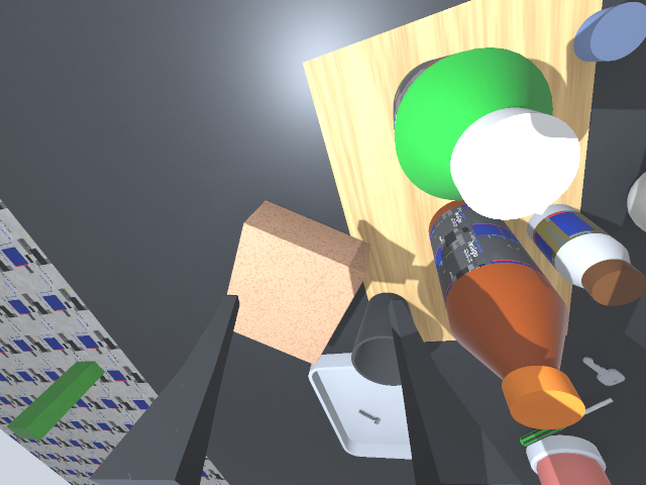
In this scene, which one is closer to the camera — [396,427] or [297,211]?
[297,211]

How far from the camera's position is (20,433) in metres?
1.723

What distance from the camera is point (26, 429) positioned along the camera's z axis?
166.9 cm

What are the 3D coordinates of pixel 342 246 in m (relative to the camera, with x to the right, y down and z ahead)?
(0.020, 0.004, 0.303)

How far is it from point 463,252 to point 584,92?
15.6 centimetres

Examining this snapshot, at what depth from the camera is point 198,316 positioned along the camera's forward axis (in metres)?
0.446

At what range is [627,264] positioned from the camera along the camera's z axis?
0.642ft

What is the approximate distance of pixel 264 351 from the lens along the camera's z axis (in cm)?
45.6

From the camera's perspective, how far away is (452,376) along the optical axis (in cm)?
40.3

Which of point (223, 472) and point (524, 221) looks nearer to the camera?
point (524, 221)

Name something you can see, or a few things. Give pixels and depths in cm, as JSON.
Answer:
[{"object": "box", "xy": [294, 280], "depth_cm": 29.7}, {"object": "bottle", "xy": [495, 148], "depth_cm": 8.1}, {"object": "key", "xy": [605, 374], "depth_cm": 34.8}, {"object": "cylinder", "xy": [611, 32], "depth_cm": 19.1}, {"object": "cup", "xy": [378, 352], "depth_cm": 34.4}, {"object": "tray", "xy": [366, 398], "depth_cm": 46.0}]

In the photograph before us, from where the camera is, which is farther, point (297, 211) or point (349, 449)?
point (349, 449)

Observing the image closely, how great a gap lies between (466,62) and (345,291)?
215 mm

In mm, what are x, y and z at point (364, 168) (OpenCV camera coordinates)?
(41, -72, 286)

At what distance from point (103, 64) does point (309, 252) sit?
27.1 cm

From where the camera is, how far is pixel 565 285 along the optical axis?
306mm

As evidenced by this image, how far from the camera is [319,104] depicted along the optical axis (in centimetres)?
26.6

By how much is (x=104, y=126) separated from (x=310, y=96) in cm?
23.2
